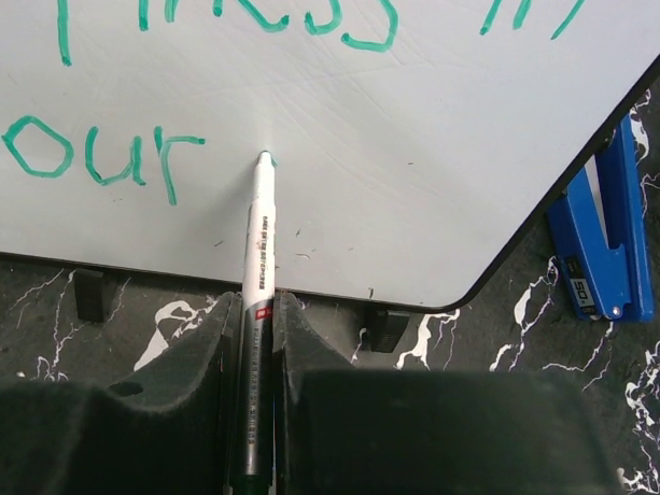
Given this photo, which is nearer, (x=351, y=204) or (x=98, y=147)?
(x=98, y=147)

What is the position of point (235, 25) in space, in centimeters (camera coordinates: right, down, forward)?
(-3.1, -7.3, 15.1)

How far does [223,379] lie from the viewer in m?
0.096

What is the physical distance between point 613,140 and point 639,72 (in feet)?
0.592

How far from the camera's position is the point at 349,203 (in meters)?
0.212

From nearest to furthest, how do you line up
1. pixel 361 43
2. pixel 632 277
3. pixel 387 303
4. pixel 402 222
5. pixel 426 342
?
pixel 361 43
pixel 402 222
pixel 387 303
pixel 426 342
pixel 632 277

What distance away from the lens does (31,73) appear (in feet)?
0.500

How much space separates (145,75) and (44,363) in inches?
6.31

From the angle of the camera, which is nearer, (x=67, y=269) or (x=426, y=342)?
(x=67, y=269)

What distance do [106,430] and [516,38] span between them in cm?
17.5

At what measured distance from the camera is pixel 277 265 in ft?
0.771

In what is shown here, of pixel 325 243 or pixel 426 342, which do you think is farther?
pixel 426 342

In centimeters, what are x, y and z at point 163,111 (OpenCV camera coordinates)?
(-6.2, -5.1, 16.9)

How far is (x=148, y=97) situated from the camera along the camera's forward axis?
6.47 inches

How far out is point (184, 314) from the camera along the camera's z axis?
0.831 feet

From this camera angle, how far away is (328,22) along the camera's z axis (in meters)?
0.154

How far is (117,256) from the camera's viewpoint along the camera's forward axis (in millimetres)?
218

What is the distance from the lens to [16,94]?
0.513 feet

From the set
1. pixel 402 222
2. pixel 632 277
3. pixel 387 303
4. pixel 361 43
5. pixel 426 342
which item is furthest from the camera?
pixel 632 277

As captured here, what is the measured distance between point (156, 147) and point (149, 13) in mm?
52

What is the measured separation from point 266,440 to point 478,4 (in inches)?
5.81

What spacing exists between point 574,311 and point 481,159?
0.615 ft

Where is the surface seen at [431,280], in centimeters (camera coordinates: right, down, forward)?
(5.3, 1.8, 25.6)
